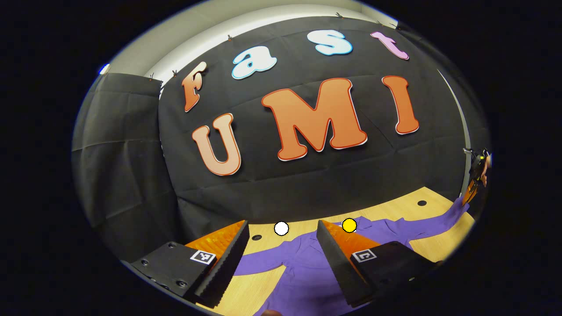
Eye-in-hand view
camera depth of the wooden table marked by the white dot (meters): 0.71
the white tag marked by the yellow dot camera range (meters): 0.55
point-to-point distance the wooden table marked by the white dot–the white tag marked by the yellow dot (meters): 0.37
